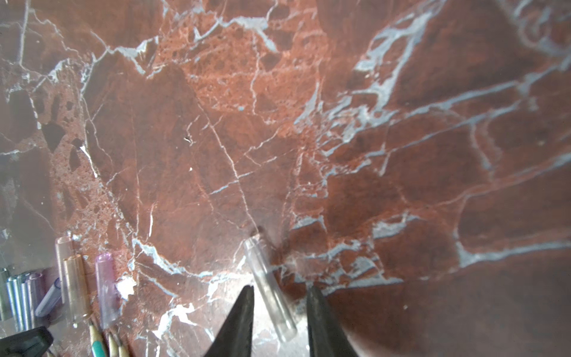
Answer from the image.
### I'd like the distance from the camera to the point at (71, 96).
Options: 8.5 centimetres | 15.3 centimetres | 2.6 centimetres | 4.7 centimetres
15.3 centimetres

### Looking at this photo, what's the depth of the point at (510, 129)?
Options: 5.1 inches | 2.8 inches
2.8 inches

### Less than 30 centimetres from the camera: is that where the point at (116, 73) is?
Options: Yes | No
Yes

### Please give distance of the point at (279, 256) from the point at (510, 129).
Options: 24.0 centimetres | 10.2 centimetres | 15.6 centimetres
10.2 centimetres

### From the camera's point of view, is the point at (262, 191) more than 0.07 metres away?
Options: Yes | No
Yes

